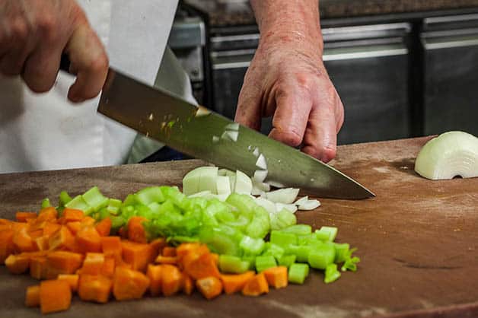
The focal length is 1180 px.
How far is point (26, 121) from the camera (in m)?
0.95
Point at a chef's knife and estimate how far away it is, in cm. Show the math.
Pixel: (219, 138)
Opposite edges: (103, 92), (368, 197)
Span in the image = √((368 − 103)² + (197 − 92)²) = 285 px
True span ≈ 21.0 cm
Depth = focal length × true span ÷ span in the image = 1180 × 21.0 ÷ 285 = 86.9 cm
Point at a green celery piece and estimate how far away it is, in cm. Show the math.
Pixel: (219, 241)
Opposite edges: (200, 231), (239, 250)
Span in the image = √((239 − 200)² + (250 − 231)²) = 43 px
True span ≈ 2.8 cm
Depth = focal length × true span ÷ span in the image = 1180 × 2.8 ÷ 43 = 76.8 cm
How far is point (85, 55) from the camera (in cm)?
77.6
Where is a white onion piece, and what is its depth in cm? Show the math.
Pixel: (283, 195)
Opposite edges: (267, 197), (297, 194)
Span in the image = √((297 − 267)² + (197 − 194)²) = 30 px
True span ≈ 2.2 cm
Depth = focal length × true span ÷ span in the image = 1180 × 2.2 ÷ 30 = 86.5 cm
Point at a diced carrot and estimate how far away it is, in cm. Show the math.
Pixel: (62, 263)
Opposite edges: (47, 267), (82, 257)
Span in the image = √((82 − 47)² + (267 − 257)²) = 36 px
True span ≈ 2.3 cm
Depth = focal length × true span ÷ span in the image = 1180 × 2.3 ÷ 36 = 75.4 cm
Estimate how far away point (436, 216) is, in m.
0.83
